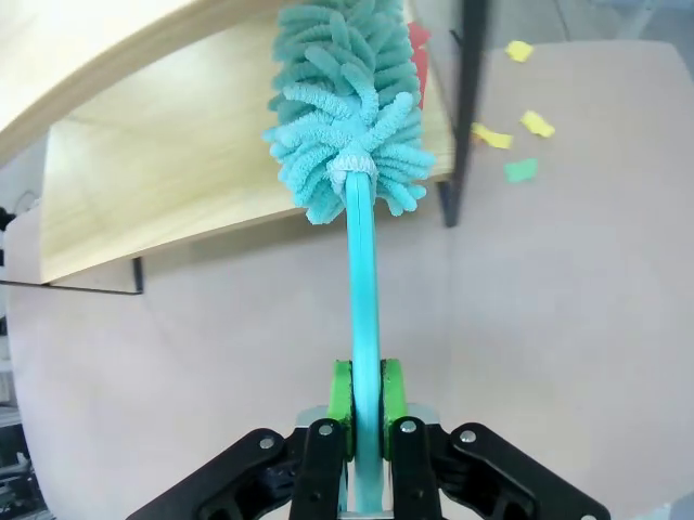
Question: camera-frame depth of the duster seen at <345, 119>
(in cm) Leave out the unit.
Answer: 13.6

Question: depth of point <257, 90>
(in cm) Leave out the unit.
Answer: 27.5

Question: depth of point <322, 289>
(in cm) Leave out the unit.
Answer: 41.7

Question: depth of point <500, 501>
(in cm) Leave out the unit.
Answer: 8.5

